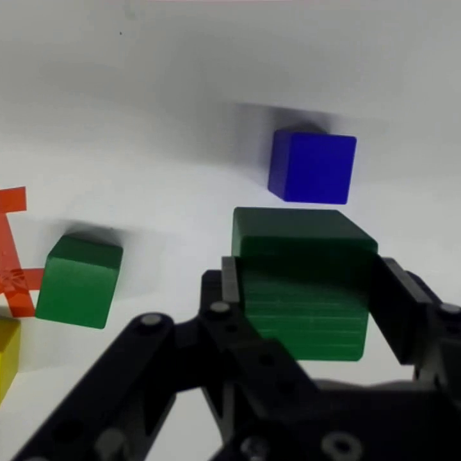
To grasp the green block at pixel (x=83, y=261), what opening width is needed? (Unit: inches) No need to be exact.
Around 2 inches
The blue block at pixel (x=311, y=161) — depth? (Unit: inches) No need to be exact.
Around 13 inches
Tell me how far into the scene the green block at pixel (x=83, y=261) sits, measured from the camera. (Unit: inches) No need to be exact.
Around 13 inches
